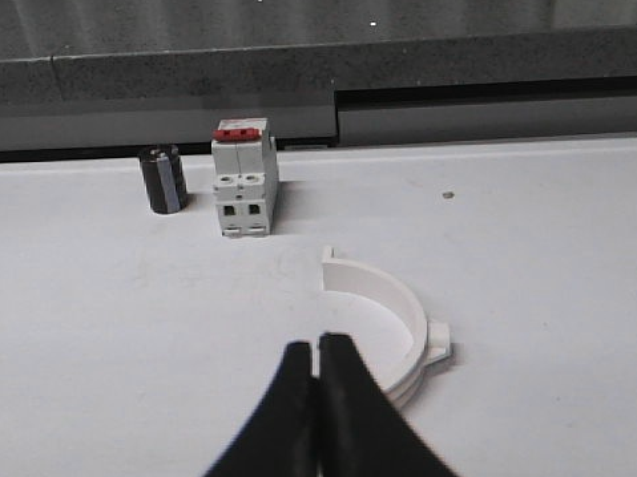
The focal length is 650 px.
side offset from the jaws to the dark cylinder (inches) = left: 4.6
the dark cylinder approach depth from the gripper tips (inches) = 14.4
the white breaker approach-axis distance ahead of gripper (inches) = 13.2
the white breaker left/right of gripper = left
